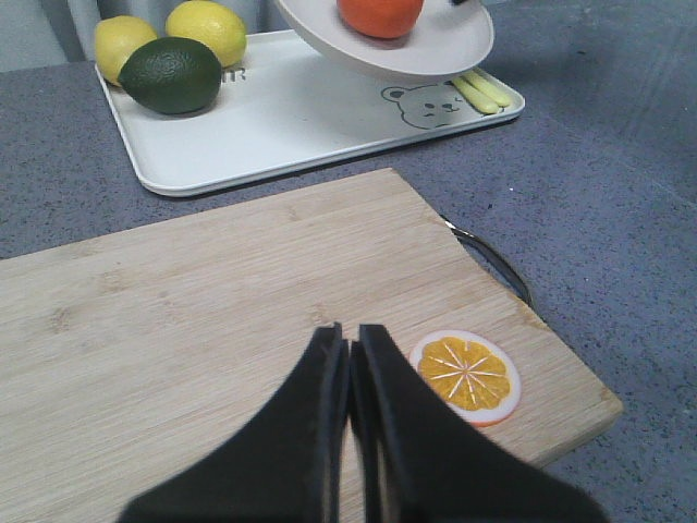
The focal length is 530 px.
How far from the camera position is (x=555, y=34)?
0.723m

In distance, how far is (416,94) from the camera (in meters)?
0.556

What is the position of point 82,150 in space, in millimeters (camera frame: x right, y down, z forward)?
(-223, -72, 450)

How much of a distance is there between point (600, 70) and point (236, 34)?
0.424 m

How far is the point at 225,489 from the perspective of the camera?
0.061 meters

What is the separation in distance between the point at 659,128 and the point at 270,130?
386mm

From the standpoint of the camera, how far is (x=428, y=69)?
1.410 ft

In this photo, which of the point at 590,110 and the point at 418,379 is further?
the point at 590,110

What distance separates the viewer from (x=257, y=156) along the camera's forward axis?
453 millimetres

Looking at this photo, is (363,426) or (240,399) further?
(240,399)

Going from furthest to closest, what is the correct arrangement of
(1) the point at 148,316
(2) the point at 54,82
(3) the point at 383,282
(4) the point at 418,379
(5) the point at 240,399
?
(2) the point at 54,82 > (3) the point at 383,282 > (1) the point at 148,316 > (5) the point at 240,399 > (4) the point at 418,379

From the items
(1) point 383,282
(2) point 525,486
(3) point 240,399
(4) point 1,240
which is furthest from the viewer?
(4) point 1,240

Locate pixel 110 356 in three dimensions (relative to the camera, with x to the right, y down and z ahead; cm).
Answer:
(-12.5, 6.3, 28.2)

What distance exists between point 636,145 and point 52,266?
1.638 ft

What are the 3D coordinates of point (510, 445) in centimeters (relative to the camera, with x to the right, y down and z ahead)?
(7.7, 10.0, 25.8)

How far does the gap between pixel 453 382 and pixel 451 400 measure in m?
0.011

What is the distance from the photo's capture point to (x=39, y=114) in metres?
0.489

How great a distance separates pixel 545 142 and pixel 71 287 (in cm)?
41.4

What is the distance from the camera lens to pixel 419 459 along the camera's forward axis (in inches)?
2.66

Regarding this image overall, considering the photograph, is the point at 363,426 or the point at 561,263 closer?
the point at 363,426

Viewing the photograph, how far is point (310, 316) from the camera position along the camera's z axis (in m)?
0.311

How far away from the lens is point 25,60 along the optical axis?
554mm

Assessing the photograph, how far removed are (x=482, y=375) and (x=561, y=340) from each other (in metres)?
0.058
